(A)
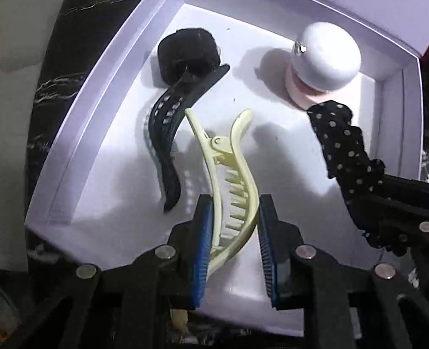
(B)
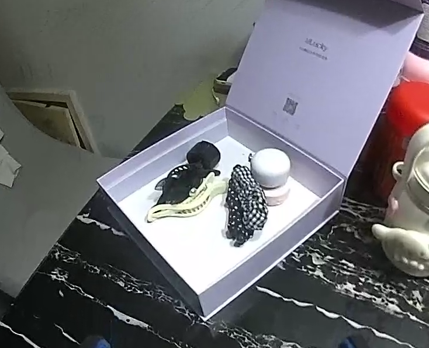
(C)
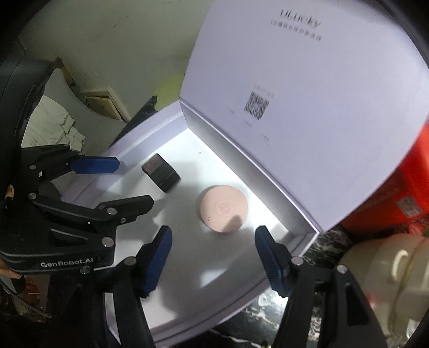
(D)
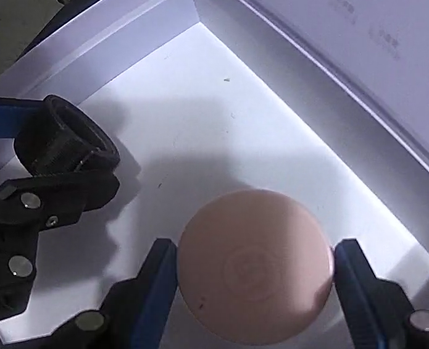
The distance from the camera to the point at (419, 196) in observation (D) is 130 mm.
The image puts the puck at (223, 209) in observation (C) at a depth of 169 mm.
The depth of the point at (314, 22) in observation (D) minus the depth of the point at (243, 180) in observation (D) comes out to -55 mm.
